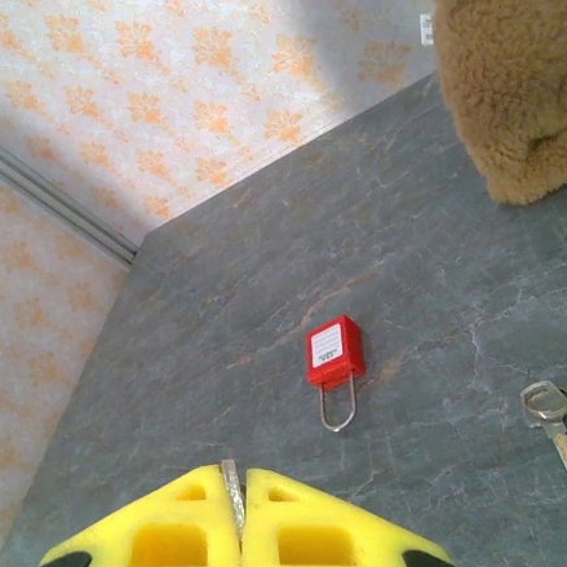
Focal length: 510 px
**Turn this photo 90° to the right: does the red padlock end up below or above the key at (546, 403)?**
above

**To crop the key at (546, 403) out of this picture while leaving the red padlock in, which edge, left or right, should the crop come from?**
right

